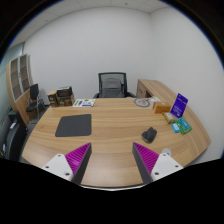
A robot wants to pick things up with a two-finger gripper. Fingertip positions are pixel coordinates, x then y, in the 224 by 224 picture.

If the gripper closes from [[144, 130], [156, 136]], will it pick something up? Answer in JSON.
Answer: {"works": true}

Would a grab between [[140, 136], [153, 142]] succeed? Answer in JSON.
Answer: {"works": false, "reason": "slips"}

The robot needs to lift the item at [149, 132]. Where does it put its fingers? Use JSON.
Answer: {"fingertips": [[145, 130], [155, 140]]}

